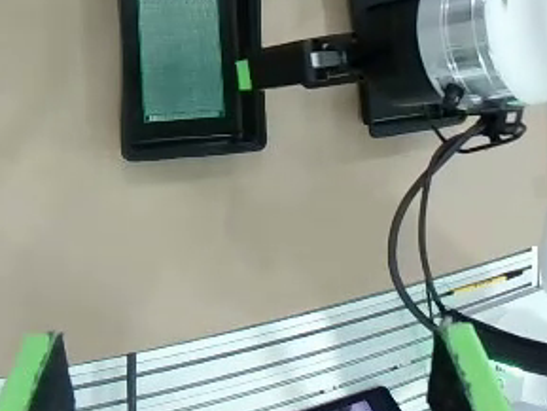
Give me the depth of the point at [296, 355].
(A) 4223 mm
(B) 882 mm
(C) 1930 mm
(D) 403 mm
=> B
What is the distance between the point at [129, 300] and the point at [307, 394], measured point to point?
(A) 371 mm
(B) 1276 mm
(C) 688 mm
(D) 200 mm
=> A
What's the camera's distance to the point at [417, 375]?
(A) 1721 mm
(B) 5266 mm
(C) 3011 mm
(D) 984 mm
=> D
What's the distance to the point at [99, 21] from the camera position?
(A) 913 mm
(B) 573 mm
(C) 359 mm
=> B
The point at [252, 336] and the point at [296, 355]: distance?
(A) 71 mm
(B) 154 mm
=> A
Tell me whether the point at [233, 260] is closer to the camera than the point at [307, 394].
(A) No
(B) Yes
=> B
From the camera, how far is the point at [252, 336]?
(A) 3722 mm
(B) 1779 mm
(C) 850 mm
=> C
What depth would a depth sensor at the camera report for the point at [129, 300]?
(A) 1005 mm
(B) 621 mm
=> B
